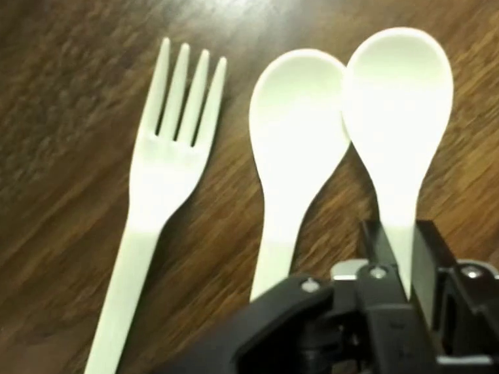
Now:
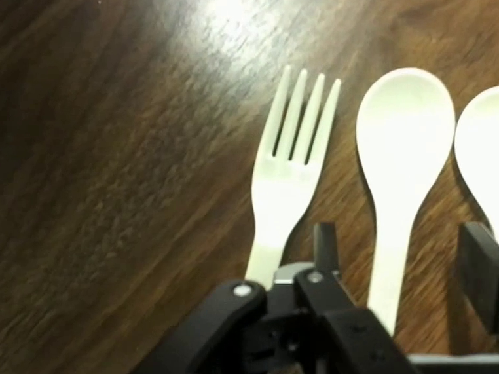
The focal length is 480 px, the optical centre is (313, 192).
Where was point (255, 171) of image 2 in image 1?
[135, 151]
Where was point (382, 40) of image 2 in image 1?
[289, 13]
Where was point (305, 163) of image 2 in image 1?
[191, 145]
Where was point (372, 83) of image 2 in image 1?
[269, 63]
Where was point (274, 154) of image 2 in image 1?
[156, 133]
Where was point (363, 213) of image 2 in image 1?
[255, 202]
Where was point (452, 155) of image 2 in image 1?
[356, 146]
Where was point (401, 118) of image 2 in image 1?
[301, 102]
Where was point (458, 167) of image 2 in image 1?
[362, 159]
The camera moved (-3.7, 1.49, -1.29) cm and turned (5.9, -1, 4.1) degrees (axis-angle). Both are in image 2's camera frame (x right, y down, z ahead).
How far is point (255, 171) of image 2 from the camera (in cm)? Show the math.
Match in image 1: (135, 151)
Lens distortion: small
Without the rotation = (135, 151) rotated by (-5.9, 1, -4.1) degrees = (144, 213)
Shift in x = 144 - 255 = -111 px
Pixels from centre = 144 - 313 = -169 px
Depth = (focal length * move right - pixels from centre * move ahead) / shift = (480 * (-3.7) - (-169) * (-1.29)) / (-111) = (-1776 - 218.01) / (-111) = -1994.01 / (-111) = 18.0 cm
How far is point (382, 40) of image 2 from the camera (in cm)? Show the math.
Match in image 1: (289, 13)
Lens distortion: small
Without the rotation = (289, 13) rotated by (-5.9, 1, -4.1) degrees = (287, 69)
Shift in x = 287 - 382 = -95 px
Pixels from centre = 287 - 313 = -26 px
Depth = (focal length * move right - pixels from centre * move ahead) / shift = (480 * (-3.7) - (-26) * (-1.29)) / (-95) = (-1776 - 33.54) / (-95) = -1809.54 / (-95) = 19.0 cm
